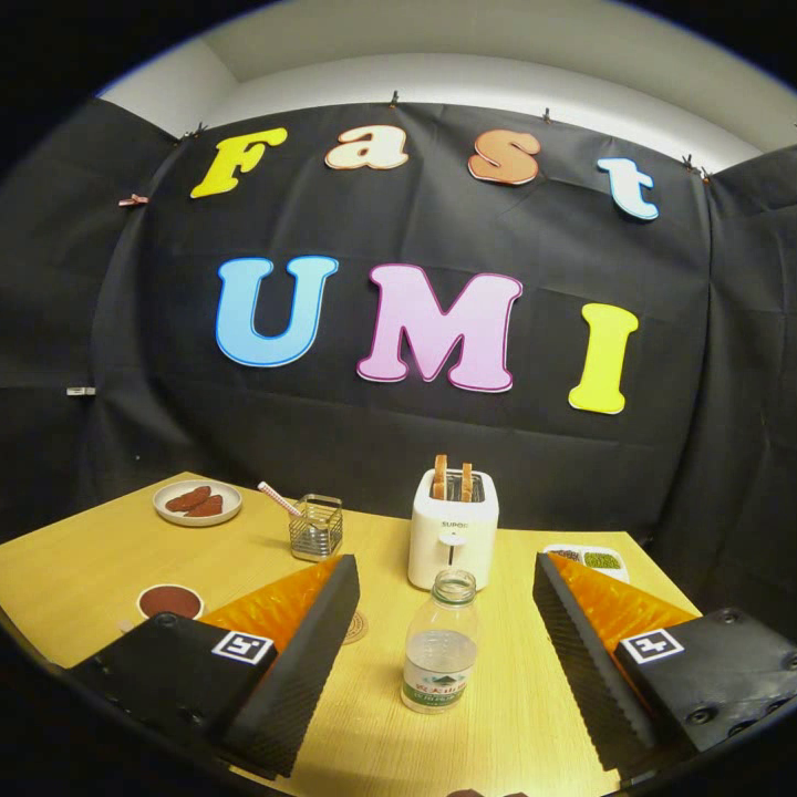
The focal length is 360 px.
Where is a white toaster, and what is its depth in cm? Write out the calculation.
Location: (454, 524)
Edges: (410, 527), (495, 532)
Size in pixels = √((495 − 410)² + (532 − 527)²) = 85 px
Real size ≈ 11.7 cm
Distance = focal length × real size ÷ size in pixels = 360 × 11.7 ÷ 85 = 49.6 cm
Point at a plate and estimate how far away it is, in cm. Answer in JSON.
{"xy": [178, 488], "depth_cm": 63.4}
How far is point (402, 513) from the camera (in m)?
0.82
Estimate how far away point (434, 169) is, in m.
0.76
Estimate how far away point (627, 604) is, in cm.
9.0
